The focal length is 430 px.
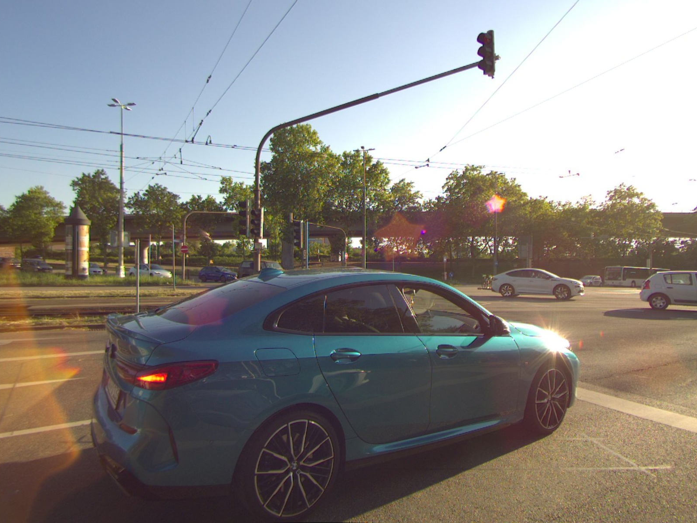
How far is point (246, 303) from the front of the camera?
103 inches

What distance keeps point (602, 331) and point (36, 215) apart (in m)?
86.8

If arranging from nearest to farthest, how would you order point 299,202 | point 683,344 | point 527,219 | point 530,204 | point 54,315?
1. point 683,344
2. point 54,315
3. point 299,202
4. point 527,219
5. point 530,204

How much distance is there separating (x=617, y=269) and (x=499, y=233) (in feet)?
52.7

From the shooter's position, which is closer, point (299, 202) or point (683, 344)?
point (683, 344)

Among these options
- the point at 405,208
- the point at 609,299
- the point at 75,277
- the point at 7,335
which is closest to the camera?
the point at 7,335

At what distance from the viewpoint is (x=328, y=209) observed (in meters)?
55.7

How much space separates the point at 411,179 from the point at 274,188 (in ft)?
117

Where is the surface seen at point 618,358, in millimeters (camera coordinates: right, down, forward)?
(4491, 1547, 7411)

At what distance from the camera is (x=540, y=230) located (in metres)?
67.3

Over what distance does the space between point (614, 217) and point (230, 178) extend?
69778 millimetres

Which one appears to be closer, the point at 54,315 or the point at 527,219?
the point at 54,315

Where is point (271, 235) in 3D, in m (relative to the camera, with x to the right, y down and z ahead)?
(-12.76, -4.11, 70.33)

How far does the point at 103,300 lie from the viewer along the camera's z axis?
1538 centimetres

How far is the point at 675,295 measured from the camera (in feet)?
57.1

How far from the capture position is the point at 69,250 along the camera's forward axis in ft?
95.8

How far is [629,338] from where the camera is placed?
9.41 m

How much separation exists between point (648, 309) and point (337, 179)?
41.5 meters

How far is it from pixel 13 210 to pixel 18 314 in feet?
249

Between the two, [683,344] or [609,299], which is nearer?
[683,344]

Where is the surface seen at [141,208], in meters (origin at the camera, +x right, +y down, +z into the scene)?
(-35.70, -8.84, 72.01)

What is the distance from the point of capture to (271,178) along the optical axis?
1943 inches

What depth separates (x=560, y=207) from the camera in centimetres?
7490
